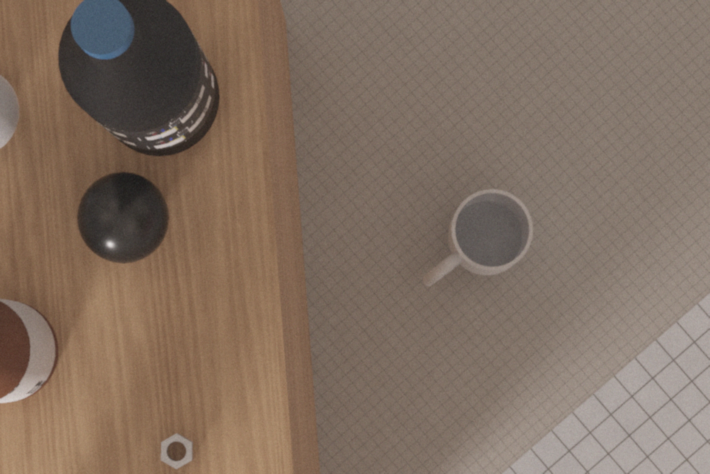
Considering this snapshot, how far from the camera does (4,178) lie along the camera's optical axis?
4.673 ft

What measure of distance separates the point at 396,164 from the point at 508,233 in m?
0.115

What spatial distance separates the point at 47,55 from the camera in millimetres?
1428

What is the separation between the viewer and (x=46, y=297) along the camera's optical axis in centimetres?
142.0

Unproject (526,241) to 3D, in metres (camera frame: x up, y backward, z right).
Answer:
(-0.004, -1.885, 0.144)

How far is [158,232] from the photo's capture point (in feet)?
4.528

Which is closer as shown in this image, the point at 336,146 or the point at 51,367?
the point at 51,367

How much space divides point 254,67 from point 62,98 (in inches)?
4.87

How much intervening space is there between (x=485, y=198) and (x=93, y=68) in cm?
77.7

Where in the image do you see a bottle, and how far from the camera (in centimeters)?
(139, 74), 119.7 centimeters

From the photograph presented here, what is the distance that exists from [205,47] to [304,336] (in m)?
0.444

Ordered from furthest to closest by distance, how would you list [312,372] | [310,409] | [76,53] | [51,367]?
[312,372] → [310,409] → [51,367] → [76,53]

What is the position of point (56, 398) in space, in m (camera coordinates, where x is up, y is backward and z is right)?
(-0.101, -1.416, -0.188)

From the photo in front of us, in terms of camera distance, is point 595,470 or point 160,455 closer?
point 160,455

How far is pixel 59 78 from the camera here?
1.427 m

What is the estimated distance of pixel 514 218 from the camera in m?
1.963

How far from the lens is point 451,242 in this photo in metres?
1.906

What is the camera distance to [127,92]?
3.962ft

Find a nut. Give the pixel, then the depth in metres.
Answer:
[168, 458], 1.403 metres
